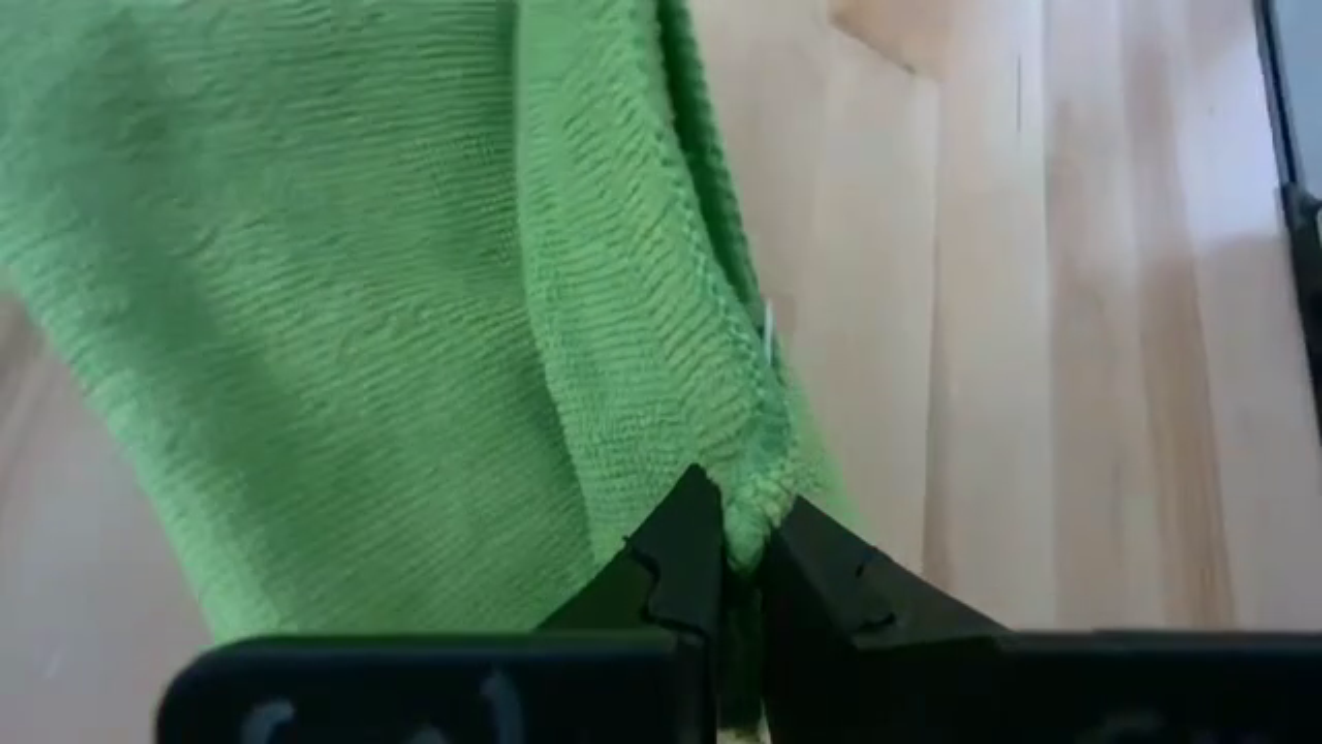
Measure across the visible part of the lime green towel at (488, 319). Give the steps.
Real size ≈ 10.7 cm
Opposite edges: (38, 319), (750, 319)
Apparent size = 750 - 38 = 712 px
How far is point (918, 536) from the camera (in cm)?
16.3
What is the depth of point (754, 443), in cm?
9.8
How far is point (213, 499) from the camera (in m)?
0.101
